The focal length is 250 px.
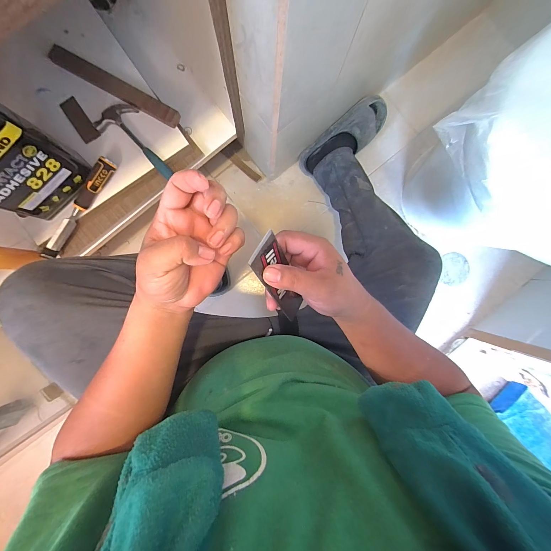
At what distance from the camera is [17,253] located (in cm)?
56.9

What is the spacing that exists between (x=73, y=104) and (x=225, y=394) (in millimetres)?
755

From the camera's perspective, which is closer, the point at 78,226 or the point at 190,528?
the point at 190,528

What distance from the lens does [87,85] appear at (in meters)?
0.604

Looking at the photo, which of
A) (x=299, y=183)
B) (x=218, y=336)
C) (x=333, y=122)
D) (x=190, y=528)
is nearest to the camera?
(x=190, y=528)

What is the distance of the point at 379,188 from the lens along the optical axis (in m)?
0.828

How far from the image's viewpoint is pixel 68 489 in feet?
0.756

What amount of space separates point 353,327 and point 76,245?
0.684 m

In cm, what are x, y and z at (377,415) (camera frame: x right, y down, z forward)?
(9.5, 13.0, 23.5)

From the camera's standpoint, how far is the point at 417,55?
76.4cm

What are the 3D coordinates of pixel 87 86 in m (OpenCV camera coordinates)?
(-0.450, -0.452, 0.604)

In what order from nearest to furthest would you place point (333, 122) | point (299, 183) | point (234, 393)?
1. point (234, 393)
2. point (333, 122)
3. point (299, 183)

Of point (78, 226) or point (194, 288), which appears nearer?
point (194, 288)

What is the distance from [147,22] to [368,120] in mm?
619

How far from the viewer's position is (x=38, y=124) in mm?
592

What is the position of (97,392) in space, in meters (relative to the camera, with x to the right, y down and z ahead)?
(-0.192, 0.126, 0.273)

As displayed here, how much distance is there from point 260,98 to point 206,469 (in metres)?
0.560

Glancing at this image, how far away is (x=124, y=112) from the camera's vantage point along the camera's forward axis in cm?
60.1

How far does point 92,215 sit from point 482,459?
79.3cm

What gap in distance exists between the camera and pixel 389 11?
1.433 feet

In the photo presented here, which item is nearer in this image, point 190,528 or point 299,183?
point 190,528

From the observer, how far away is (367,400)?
25.1 cm

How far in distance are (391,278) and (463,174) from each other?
0.213 m
